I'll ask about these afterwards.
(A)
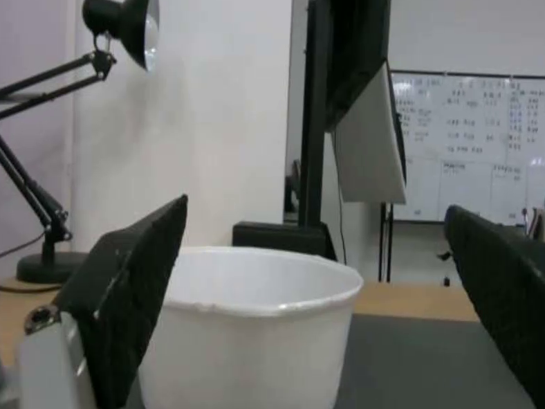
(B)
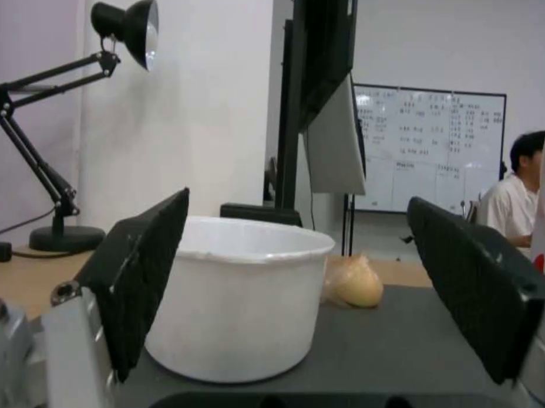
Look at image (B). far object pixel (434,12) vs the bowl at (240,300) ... Pixel (434,12)
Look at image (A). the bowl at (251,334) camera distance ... 237mm
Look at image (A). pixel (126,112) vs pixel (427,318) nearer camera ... Pixel (427,318)
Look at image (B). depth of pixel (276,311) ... 249mm
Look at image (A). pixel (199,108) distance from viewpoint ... 865mm
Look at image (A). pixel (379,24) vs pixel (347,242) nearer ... Pixel (379,24)
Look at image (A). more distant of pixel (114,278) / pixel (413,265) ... Pixel (413,265)
